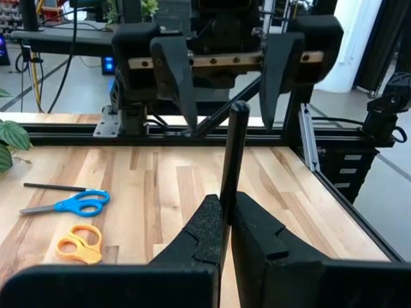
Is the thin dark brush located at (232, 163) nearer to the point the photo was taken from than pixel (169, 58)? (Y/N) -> Y.
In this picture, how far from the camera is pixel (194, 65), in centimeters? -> Around 24.8 centimeters.
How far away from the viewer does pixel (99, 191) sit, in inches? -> Around 17.2 inches.
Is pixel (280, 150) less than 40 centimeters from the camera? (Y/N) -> N.
